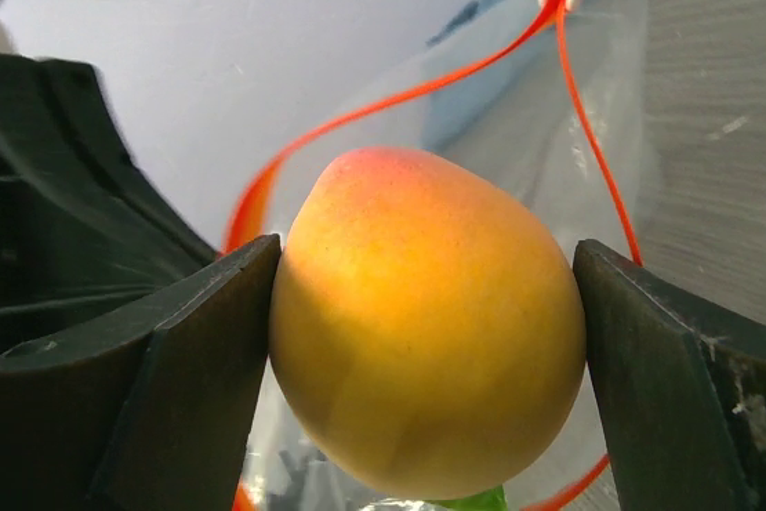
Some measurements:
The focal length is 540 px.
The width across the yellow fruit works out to 73 millimeters.
